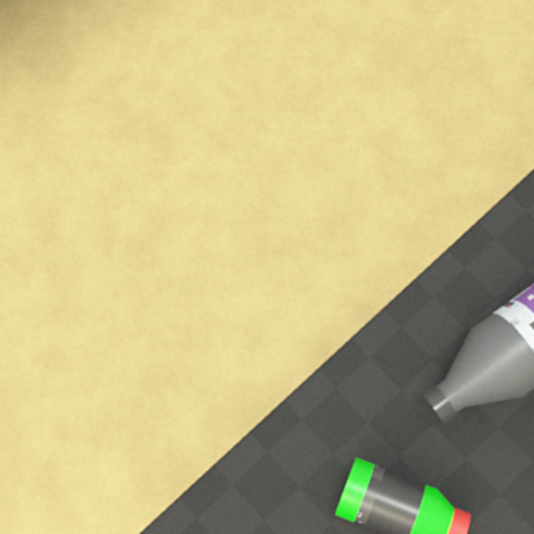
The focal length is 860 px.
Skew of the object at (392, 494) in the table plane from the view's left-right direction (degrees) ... 22°
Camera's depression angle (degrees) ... 74°
